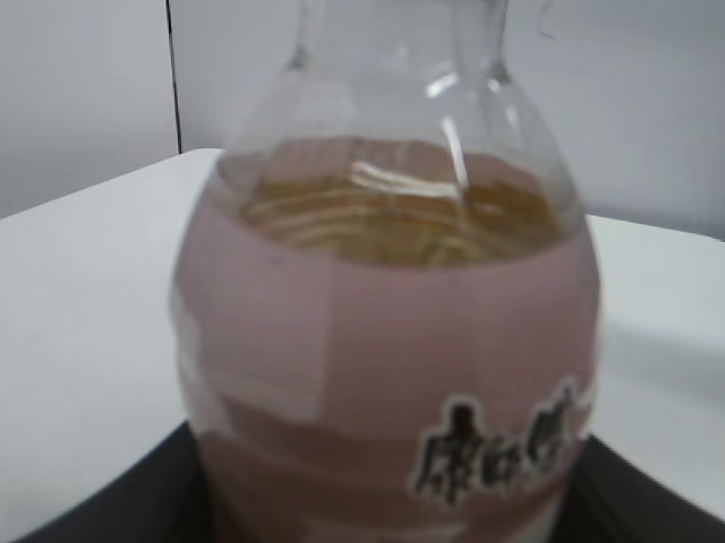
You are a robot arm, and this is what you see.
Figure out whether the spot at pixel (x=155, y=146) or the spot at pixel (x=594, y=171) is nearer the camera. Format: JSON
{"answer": "spot at pixel (x=594, y=171)"}
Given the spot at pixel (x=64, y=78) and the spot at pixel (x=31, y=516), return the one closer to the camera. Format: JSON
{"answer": "spot at pixel (x=31, y=516)"}
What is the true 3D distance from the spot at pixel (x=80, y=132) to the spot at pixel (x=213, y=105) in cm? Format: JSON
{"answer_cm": 13.1}
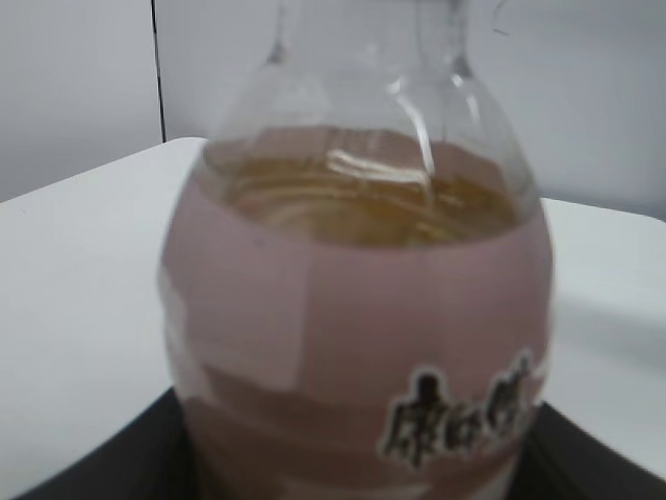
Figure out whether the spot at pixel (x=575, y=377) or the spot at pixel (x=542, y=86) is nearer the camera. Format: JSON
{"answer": "spot at pixel (x=575, y=377)"}
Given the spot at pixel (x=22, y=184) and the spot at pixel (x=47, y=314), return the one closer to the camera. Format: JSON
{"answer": "spot at pixel (x=47, y=314)"}
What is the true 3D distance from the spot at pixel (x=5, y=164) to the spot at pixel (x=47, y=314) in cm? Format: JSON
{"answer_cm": 25.2}
